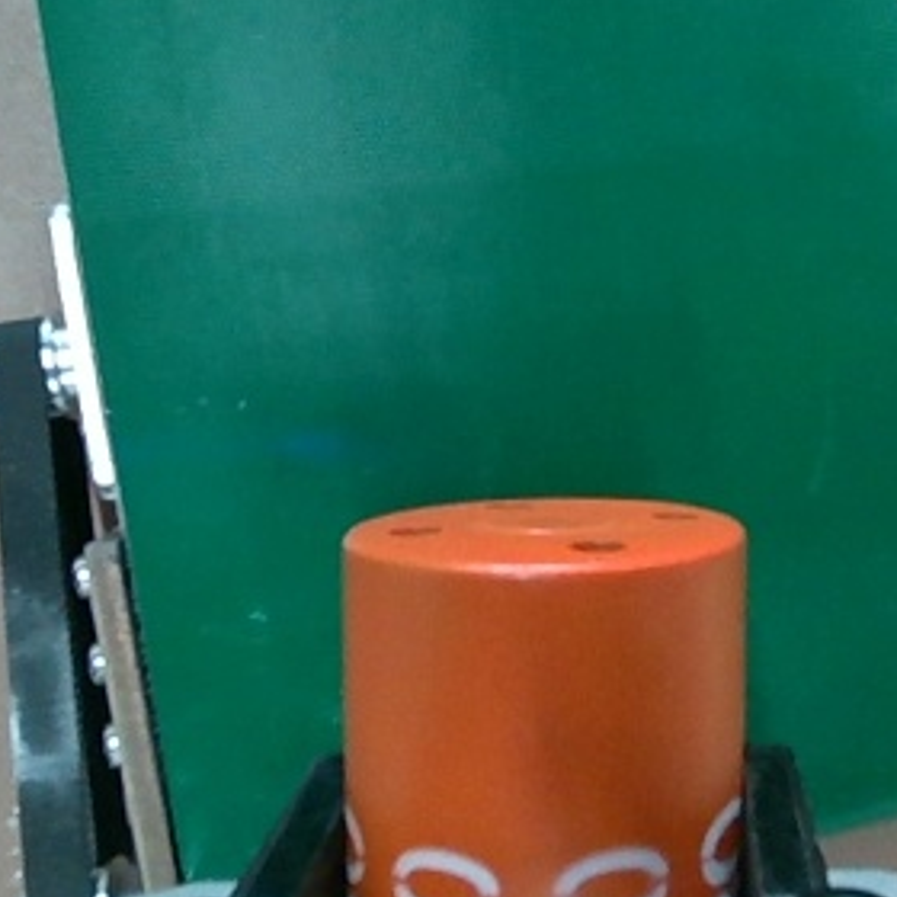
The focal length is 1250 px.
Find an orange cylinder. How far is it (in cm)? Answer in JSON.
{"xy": [543, 751], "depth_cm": 11.9}
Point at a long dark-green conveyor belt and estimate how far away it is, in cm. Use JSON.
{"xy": [459, 46], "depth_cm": 21.1}
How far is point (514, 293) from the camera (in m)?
0.212
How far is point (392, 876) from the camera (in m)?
0.124
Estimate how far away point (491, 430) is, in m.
0.211
